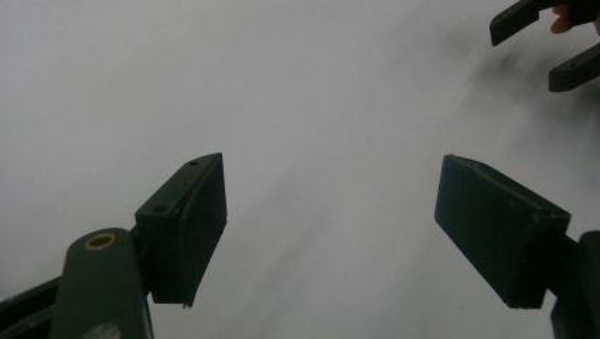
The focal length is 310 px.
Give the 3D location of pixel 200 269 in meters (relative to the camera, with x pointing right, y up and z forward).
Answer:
(-0.026, -0.026, 0.079)

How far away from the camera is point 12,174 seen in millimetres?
177

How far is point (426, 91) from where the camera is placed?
0.874 ft

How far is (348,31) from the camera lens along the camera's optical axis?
296 mm

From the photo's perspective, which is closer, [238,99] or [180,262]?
[180,262]

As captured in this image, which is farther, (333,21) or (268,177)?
(333,21)

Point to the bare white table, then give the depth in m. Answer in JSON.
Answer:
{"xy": [283, 85], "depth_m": 0.244}

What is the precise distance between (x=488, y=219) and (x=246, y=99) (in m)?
0.188

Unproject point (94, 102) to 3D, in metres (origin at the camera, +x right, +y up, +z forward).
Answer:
(-0.143, 0.047, 0.211)

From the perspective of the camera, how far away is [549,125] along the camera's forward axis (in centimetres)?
26.5

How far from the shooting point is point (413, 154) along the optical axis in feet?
0.742

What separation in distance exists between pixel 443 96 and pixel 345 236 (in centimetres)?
16.4

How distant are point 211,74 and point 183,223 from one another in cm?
19.8

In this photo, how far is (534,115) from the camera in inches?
10.61

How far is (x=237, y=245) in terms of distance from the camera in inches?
6.82

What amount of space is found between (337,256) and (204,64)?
180 millimetres

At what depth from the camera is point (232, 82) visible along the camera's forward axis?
239mm

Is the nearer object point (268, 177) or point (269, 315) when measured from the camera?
point (269, 315)
